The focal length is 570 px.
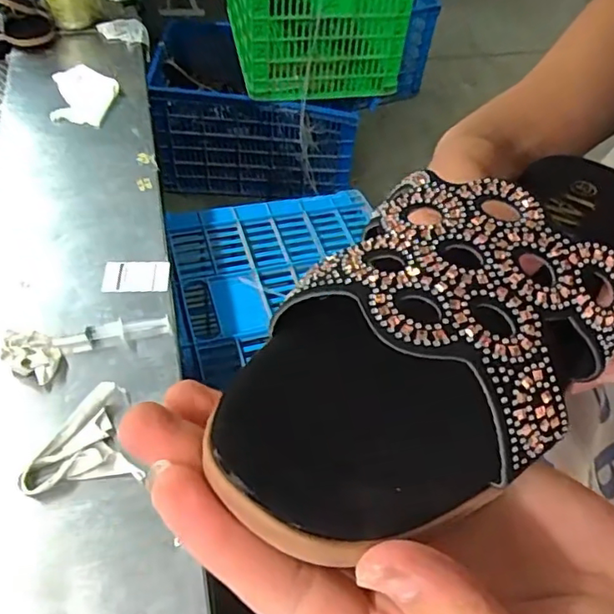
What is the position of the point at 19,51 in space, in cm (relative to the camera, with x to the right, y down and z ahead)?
(-56.3, -50.1, 111.0)

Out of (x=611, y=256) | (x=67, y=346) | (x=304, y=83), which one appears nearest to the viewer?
(x=611, y=256)

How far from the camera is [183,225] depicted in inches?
37.61

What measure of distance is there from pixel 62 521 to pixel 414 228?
1.613 feet

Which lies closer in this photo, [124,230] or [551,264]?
[551,264]

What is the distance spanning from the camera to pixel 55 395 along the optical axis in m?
0.624

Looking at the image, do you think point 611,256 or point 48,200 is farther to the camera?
point 48,200

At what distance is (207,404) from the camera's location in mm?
179

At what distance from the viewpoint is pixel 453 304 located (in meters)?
0.163

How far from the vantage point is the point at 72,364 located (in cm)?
64.9

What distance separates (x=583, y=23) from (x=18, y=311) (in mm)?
631

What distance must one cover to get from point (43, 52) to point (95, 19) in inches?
6.03

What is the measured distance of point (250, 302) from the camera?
33.88 inches

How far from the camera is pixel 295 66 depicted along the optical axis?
169.6cm

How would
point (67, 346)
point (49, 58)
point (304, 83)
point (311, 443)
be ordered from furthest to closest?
point (304, 83) > point (49, 58) > point (67, 346) > point (311, 443)

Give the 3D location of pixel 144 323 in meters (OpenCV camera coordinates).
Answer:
(-0.195, 0.020, 0.682)

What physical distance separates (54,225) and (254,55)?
108.9 cm

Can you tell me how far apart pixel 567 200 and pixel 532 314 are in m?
0.127

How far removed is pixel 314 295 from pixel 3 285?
655 millimetres

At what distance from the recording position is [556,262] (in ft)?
0.565

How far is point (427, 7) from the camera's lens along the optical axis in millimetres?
2208

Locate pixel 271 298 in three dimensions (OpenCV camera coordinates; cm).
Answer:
(-5.5, -1.3, 87.2)
